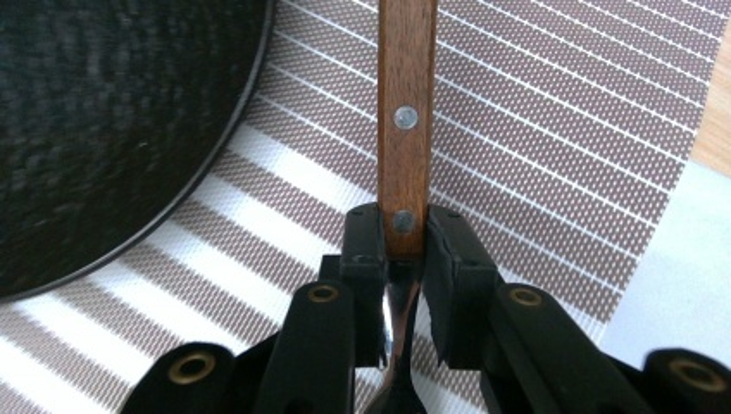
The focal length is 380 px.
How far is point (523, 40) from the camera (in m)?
0.14
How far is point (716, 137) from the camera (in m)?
0.13
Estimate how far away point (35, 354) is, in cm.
13.8
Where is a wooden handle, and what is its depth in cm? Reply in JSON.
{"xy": [404, 59], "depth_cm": 8.3}
